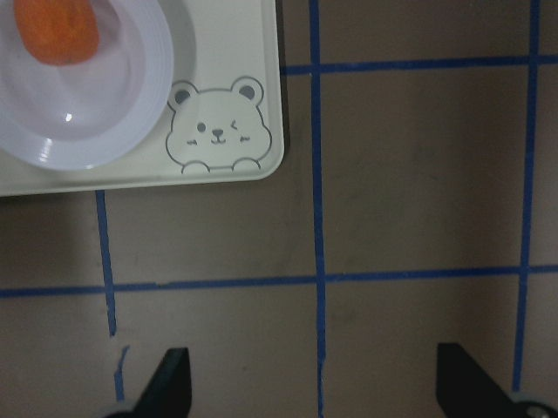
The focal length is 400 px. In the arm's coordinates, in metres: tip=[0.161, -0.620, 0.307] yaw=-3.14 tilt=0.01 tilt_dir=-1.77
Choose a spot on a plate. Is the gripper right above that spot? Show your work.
Plate: pixel (76, 117)
Spot straight below the gripper: (292, 237)
Offset right in the image: about -0.233 m
Offset up in the image: about 0.138 m
Image right, in the arm's axes = (cos(yaw), sin(yaw)) = (cos(-3.14), sin(-3.14)) = (-1.000, -0.002)
Image up, in the arm's axes = (-sin(yaw), cos(yaw)) = (0.002, -1.000)
Move = offset right * image right + offset up * image up = -0.233 * (-1.000, -0.002) + 0.138 * (0.002, -1.000) = (0.233, -0.138) m
New position = tip + move = (0.161, -0.620) + (0.233, -0.138) = (0.394, -0.758) m
Length of the move = sqrt(0.233^2 + (-0.138)^2) = 0.271 m
Lined up (within 0.02 m)? 0.271 >= 0.02, so no
